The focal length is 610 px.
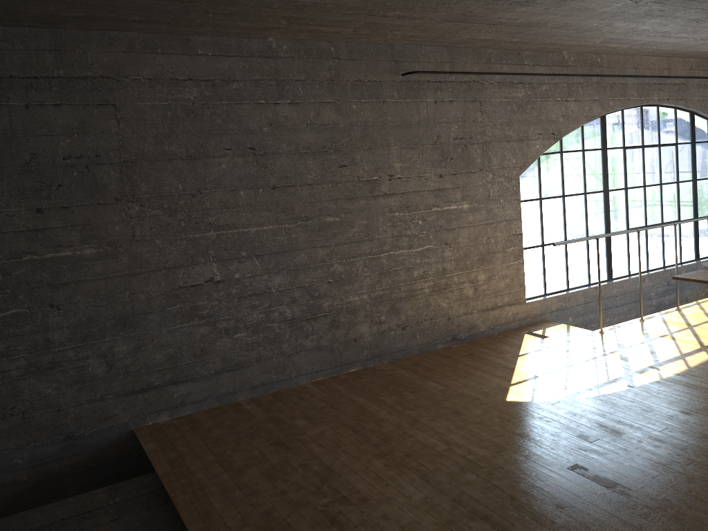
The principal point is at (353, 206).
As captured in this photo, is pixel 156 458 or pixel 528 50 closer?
pixel 156 458

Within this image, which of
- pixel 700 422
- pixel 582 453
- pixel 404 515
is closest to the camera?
pixel 404 515

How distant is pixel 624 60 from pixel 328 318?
4.12m

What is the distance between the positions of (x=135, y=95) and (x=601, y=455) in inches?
134

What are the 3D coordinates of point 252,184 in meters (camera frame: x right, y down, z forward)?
(-0.71, -0.15, 4.28)

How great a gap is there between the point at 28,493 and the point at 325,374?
6.64 feet

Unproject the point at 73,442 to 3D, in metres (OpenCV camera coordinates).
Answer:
(-1.72, 1.45, 3.74)

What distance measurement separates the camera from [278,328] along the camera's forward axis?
440 cm

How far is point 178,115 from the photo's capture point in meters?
4.01

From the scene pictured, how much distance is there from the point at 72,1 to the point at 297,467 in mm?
2695

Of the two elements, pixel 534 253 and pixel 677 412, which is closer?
pixel 677 412

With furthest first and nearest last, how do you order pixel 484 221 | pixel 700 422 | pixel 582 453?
1. pixel 484 221
2. pixel 700 422
3. pixel 582 453

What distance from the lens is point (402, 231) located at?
4.92 meters

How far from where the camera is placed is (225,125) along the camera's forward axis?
13.7 ft

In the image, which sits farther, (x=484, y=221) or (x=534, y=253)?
(x=534, y=253)

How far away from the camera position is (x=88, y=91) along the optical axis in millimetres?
3739

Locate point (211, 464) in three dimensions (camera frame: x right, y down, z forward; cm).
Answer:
(-78, 141, 335)

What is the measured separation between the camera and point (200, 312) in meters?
4.11

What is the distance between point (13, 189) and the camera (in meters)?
3.55

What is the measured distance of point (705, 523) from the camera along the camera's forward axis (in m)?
2.52

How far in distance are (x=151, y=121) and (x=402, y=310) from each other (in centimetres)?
242

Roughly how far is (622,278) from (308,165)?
12.4 feet

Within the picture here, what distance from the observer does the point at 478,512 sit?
2.71 meters
